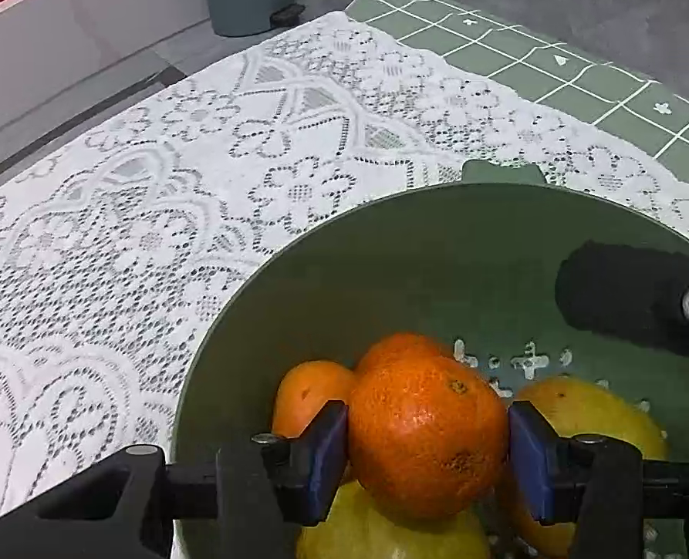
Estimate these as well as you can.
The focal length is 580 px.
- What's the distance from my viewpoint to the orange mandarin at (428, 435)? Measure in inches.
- 5.0 in
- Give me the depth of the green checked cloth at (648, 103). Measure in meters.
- 0.372 m
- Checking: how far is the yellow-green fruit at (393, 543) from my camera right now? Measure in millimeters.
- 142 mm
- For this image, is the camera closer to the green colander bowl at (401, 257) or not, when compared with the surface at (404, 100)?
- yes
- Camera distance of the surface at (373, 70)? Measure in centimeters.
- 43.7 cm
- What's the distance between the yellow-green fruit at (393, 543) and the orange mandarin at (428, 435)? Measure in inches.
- 1.5 in
